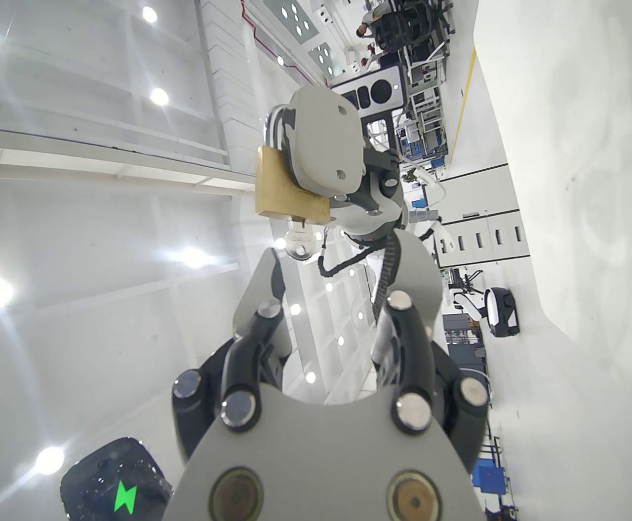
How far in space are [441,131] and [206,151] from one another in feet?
16.920

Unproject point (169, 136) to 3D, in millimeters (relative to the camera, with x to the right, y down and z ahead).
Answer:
(-2473, -1792, 3688)

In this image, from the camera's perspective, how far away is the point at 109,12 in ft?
10.060

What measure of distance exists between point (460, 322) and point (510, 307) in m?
2.273

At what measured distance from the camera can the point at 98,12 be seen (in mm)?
2927

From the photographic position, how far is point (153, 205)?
10.887 feet

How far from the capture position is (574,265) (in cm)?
31.6

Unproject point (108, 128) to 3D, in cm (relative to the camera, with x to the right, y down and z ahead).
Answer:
(-291.9, -161.7, 298.8)

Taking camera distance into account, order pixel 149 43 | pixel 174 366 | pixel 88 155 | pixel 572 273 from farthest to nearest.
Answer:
pixel 149 43 → pixel 174 366 → pixel 88 155 → pixel 572 273

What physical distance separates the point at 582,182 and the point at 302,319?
16.029ft

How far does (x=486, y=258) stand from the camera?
1966 mm

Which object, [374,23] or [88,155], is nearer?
[88,155]

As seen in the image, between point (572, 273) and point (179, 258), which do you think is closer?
point (572, 273)

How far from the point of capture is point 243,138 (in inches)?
181.31

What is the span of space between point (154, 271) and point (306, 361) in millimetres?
3282

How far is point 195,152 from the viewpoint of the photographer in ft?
13.298

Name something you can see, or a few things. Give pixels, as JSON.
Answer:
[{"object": "key", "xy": [298, 241]}, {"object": "brass padlock", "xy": [284, 190]}]

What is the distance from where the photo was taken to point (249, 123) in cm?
479.8
